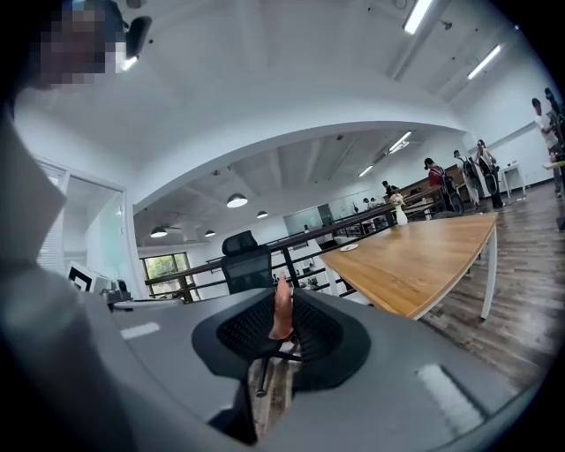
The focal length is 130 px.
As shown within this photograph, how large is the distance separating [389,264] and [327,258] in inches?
21.08

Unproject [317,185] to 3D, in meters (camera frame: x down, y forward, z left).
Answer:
(-1.960, 6.664, -1.728)

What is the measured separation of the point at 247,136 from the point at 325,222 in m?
5.934

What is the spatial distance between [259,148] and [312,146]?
334.2cm

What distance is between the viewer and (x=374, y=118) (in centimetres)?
136.3

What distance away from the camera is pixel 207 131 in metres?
1.420

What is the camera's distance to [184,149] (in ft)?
4.641

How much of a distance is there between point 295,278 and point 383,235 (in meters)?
0.943

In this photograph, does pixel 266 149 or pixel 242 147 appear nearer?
pixel 242 147

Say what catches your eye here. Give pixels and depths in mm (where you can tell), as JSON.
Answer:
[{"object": "small white plate", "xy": [349, 248], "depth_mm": 1039}, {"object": "shrimp", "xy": [281, 308]}, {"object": "little vase", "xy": [400, 215], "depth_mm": 1069}]

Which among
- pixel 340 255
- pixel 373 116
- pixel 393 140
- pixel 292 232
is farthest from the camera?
pixel 292 232

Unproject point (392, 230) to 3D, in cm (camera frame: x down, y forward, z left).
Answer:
(7.0, 105.0, -101.9)

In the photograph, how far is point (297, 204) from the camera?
662.0 centimetres

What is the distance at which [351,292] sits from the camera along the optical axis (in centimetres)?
128.5

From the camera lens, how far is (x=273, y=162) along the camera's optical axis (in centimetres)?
449.5

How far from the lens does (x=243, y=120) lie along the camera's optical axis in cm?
141.9

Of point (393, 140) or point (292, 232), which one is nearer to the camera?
point (393, 140)

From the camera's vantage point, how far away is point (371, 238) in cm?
109.4
